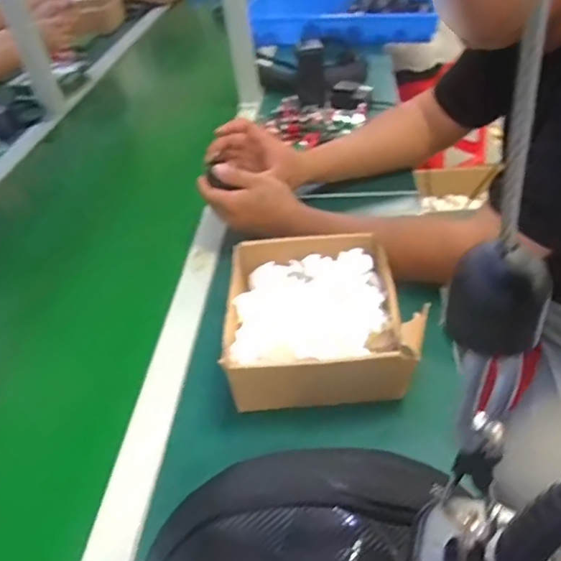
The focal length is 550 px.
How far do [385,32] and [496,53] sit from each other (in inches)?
21.37

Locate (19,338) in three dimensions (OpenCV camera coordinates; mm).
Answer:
(-514, 119, 1130)

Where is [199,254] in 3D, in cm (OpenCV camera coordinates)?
(-11.0, -3.4, 77.7)

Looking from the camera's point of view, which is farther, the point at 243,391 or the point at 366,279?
the point at 366,279

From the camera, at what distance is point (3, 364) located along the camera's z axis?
42.81 inches

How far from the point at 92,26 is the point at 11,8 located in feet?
2.265

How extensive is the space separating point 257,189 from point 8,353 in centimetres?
67.3

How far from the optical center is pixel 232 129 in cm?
78.5

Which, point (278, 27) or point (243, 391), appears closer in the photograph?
point (243, 391)

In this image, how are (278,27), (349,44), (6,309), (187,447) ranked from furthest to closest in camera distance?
(278,27)
(349,44)
(6,309)
(187,447)

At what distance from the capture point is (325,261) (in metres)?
0.666

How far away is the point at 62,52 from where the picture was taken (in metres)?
1.562

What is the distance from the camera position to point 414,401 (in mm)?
551

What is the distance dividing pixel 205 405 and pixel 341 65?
106.6 centimetres

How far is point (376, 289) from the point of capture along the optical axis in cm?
63.8

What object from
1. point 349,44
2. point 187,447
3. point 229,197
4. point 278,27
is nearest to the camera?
point 187,447

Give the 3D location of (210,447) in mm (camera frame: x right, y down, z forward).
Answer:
(-65, 158, 514)

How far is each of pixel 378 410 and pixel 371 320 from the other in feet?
0.401

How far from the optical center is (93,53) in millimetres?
1797

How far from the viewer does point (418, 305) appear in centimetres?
68.3

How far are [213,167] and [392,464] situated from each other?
0.466 metres

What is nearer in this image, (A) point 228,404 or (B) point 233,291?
(A) point 228,404

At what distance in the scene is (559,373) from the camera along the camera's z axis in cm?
72.0
